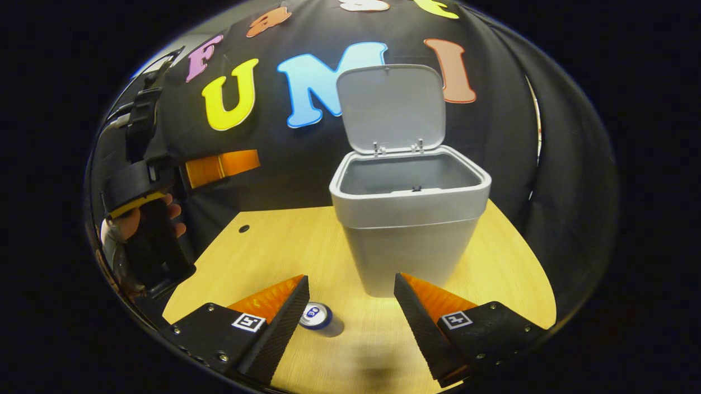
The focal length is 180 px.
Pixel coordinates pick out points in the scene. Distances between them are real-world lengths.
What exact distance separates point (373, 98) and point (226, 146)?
0.56m

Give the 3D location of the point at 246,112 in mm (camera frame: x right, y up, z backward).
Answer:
(-337, 316, -447)

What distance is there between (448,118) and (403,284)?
52.9 cm

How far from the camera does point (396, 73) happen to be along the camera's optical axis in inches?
8.71

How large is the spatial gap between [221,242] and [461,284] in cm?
74.0

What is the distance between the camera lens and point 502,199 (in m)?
0.53

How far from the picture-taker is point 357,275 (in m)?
0.37

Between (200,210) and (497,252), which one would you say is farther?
(200,210)

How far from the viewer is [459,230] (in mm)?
185

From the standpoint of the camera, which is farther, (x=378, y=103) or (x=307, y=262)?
(x=307, y=262)

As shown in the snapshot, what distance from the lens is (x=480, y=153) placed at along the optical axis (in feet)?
1.54

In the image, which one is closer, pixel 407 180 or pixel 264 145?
pixel 407 180

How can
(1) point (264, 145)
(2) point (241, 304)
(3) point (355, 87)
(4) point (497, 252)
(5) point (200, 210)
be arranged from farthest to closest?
(5) point (200, 210) → (1) point (264, 145) → (4) point (497, 252) → (3) point (355, 87) → (2) point (241, 304)

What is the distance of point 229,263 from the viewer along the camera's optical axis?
0.41m

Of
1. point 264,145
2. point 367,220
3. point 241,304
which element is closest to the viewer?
point 241,304

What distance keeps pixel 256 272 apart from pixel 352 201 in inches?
15.53

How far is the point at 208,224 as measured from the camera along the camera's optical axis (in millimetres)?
624

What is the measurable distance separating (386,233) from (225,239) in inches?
23.87

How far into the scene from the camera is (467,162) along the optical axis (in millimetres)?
208

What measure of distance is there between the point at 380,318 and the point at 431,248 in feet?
0.66

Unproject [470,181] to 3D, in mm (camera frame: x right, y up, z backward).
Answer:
(160, 25, -200)

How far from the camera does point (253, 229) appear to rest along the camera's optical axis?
56.2cm

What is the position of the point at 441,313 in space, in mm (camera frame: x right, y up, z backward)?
(53, -77, -73)
